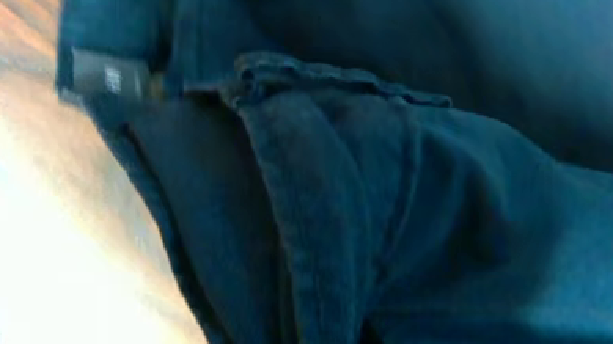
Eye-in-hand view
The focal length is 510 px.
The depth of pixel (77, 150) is 9 inches.
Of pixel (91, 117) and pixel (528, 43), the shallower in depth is pixel (91, 117).
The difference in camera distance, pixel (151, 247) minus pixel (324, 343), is 7 inches.
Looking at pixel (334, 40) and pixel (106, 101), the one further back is pixel (334, 40).
